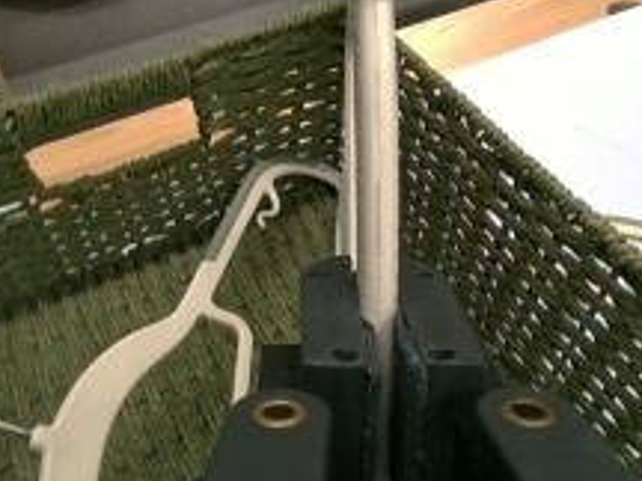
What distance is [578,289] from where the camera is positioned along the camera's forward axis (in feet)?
0.81

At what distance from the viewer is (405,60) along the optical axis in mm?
295

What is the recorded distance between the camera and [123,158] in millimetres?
434

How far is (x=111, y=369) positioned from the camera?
219 mm

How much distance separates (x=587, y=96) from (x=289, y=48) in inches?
10.43

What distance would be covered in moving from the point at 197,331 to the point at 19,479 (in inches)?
4.15

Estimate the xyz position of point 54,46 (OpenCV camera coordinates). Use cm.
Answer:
(-64.5, -47.1, 155.2)

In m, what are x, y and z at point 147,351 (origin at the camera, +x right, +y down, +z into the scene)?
(-0.063, 0.041, 0.230)

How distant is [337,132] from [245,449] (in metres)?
0.33

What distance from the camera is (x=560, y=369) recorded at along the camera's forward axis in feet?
0.91

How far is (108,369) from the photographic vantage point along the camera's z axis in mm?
218

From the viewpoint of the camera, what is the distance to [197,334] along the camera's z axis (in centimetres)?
32.5

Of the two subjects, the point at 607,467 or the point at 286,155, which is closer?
the point at 607,467

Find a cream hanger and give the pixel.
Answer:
(370, 141)

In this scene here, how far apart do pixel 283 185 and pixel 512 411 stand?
32.1 centimetres

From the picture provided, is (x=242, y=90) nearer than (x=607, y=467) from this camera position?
No

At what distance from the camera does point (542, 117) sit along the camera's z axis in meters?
0.47
